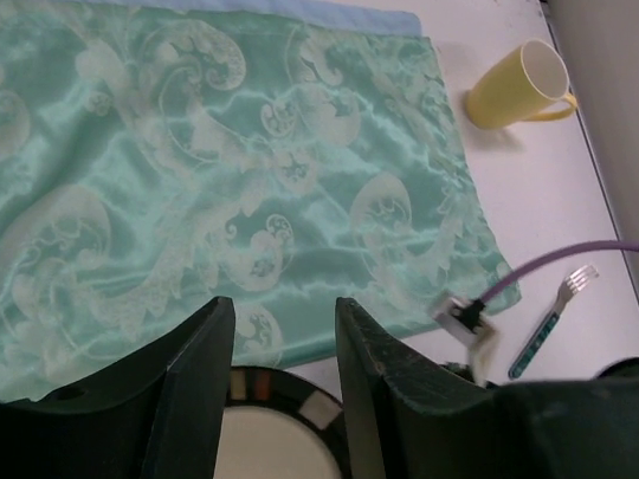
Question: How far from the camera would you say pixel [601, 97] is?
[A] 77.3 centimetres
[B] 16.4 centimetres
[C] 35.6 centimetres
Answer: A

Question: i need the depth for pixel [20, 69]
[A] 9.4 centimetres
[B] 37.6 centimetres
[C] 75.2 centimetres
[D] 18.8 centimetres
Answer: B

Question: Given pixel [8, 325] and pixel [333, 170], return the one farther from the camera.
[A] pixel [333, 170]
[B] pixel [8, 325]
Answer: A

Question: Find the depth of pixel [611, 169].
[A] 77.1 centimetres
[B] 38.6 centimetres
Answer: A

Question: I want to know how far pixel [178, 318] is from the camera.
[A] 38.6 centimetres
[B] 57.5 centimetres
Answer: A

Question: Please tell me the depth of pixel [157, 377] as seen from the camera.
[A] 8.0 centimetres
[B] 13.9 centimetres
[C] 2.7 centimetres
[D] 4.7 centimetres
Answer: A

